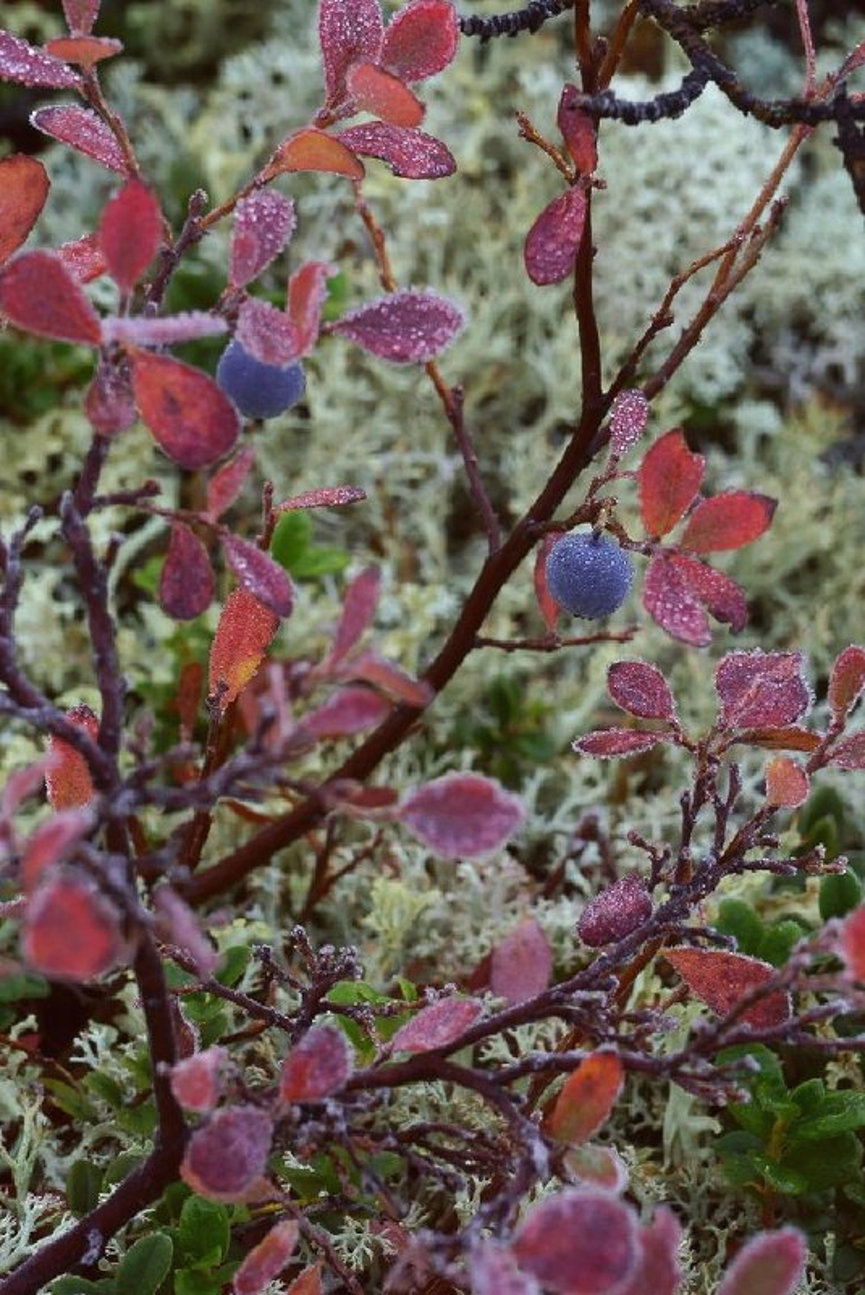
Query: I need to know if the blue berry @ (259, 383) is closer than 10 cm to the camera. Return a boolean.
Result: False
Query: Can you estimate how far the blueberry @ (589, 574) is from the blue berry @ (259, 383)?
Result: 4.5 cm.
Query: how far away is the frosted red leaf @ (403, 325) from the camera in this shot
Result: 20.8 cm.
